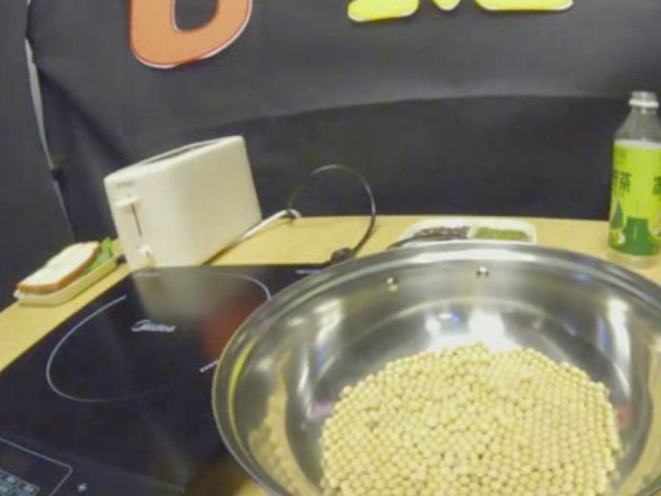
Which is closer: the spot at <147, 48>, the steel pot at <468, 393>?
The closer one is the steel pot at <468, 393>.

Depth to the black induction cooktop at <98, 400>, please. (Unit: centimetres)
Approximately 29.2 cm.

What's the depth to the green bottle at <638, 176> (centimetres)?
Roughly 43.3 cm.

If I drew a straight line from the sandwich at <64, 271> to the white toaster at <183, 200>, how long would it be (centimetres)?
The distance is about 22.2 cm.

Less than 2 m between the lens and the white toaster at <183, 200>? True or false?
True

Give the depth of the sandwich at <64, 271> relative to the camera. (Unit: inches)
Somewhere near 25.5 in.

